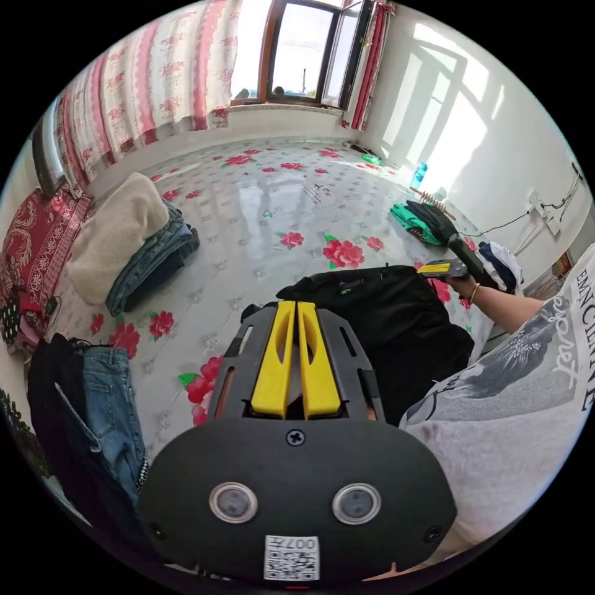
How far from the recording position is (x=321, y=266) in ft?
1.523

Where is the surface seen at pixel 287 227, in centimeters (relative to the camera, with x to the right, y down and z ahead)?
(-4.1, -24.1, 52.5)

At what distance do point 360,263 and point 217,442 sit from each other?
519mm

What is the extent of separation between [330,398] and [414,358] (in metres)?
0.384

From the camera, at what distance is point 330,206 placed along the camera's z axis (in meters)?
0.618

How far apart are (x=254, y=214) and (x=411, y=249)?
0.590 meters

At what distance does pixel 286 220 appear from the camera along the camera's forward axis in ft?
1.776

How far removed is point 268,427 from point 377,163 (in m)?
1.649

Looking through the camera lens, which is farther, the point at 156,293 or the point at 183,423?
the point at 156,293

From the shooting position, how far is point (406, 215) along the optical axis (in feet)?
1.953

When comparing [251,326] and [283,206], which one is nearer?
[251,326]

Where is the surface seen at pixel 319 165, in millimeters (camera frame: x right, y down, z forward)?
(114, -809, 837)

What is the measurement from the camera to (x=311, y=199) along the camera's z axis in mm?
626

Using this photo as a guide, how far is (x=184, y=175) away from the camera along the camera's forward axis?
27.14 inches

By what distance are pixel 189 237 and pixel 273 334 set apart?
0.419 metres

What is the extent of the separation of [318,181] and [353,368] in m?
0.889

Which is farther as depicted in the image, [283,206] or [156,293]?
[283,206]

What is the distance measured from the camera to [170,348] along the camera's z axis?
320mm

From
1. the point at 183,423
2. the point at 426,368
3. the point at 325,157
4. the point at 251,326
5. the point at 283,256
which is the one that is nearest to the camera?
the point at 251,326

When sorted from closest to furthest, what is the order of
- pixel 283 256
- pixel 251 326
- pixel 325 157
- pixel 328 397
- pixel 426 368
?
pixel 328 397 < pixel 251 326 < pixel 426 368 < pixel 283 256 < pixel 325 157

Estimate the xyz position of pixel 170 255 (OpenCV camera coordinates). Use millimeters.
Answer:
(-314, -117, 345)

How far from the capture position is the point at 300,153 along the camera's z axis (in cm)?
92.6

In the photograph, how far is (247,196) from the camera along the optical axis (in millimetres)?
598
